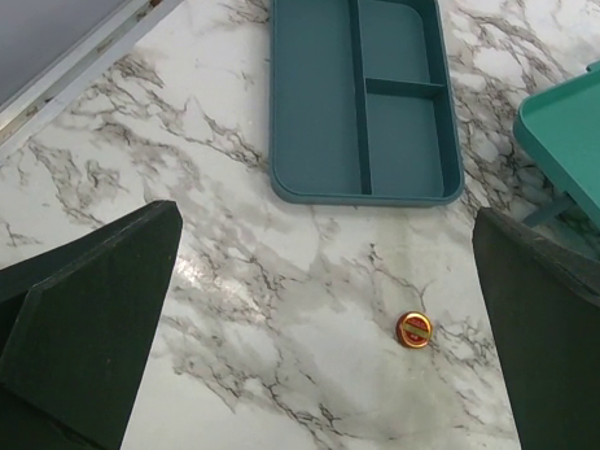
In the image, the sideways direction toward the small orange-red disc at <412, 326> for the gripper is right.
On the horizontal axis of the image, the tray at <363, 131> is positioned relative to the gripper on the right.
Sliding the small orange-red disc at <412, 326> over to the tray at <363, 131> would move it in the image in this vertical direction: up.
